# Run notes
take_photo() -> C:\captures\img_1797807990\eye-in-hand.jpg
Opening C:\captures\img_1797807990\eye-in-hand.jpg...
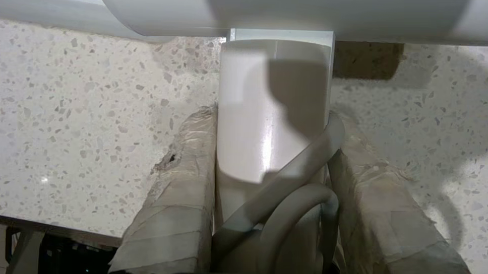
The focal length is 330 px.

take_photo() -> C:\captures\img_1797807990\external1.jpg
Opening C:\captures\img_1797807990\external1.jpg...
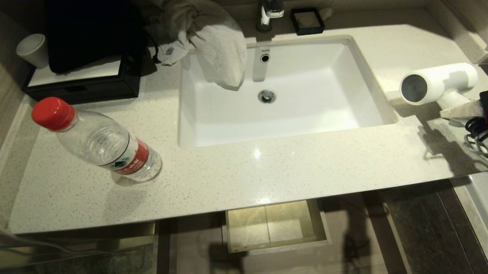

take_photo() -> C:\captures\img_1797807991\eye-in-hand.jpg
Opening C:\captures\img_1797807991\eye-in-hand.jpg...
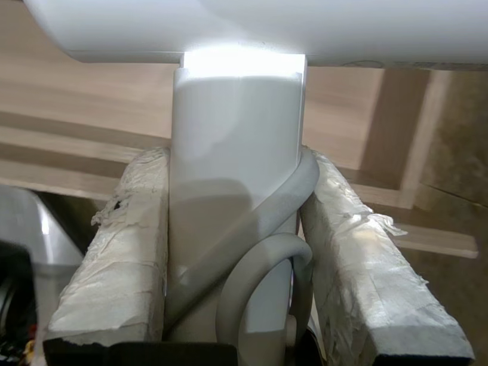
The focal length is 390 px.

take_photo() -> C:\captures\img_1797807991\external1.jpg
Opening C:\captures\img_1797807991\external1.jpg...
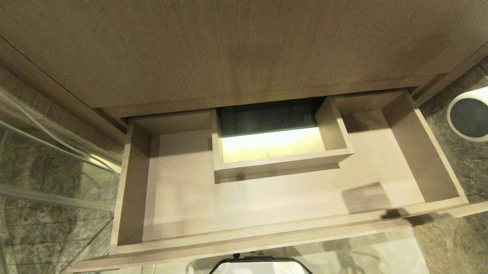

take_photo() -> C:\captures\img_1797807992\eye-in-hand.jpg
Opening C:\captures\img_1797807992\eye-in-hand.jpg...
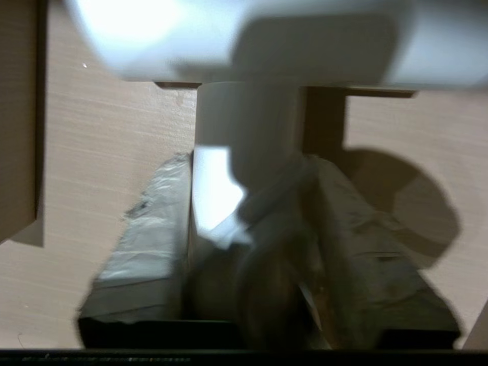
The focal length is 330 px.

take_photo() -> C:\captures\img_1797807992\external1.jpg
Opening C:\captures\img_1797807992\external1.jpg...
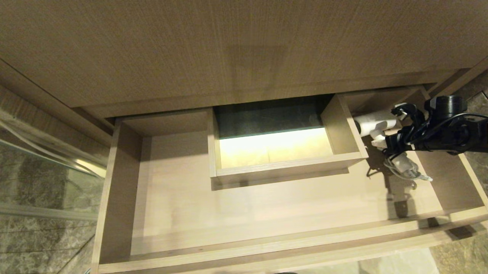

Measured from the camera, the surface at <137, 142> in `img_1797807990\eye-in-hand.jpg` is 199 millimeters away.
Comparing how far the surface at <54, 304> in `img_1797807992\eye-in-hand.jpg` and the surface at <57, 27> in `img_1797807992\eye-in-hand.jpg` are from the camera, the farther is the surface at <54, 304> in `img_1797807992\eye-in-hand.jpg`.
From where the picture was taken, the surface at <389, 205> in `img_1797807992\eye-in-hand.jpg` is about 171 millimeters away.
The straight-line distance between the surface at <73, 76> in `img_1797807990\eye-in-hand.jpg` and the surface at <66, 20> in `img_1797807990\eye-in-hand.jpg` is 32 millimeters.
